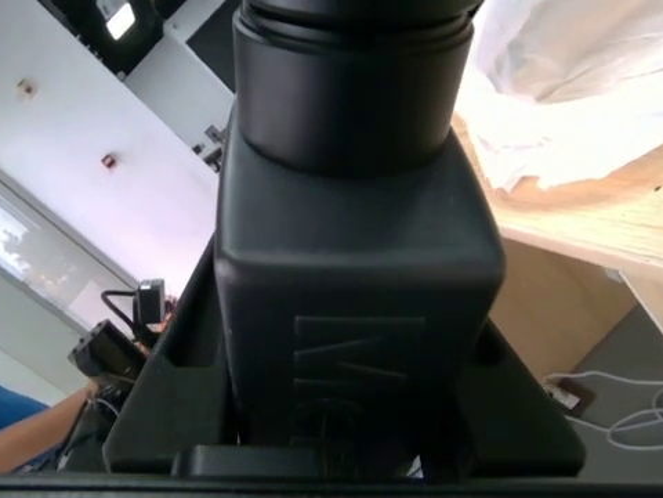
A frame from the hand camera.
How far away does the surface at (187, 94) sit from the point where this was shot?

It's roughly 4.294 m from the lens.

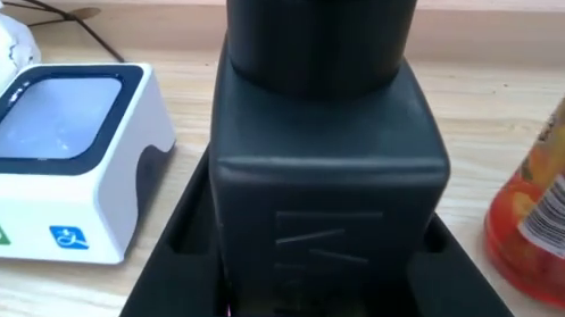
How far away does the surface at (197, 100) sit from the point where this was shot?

It's roughly 0.329 m from the lens.

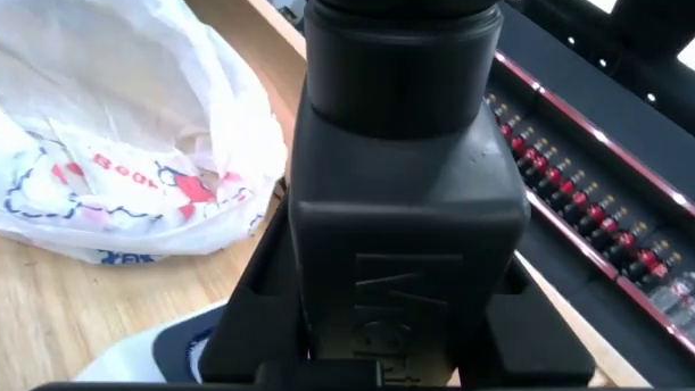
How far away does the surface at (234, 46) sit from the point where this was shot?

It's roughly 0.635 m from the lens.

